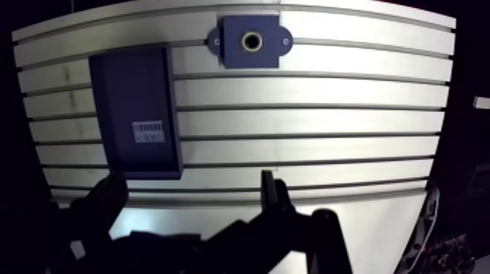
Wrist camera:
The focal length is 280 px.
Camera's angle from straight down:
23°
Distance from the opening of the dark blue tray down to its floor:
22 mm
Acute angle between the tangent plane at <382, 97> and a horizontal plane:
0°
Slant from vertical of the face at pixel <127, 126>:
90°
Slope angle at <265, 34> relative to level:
2°
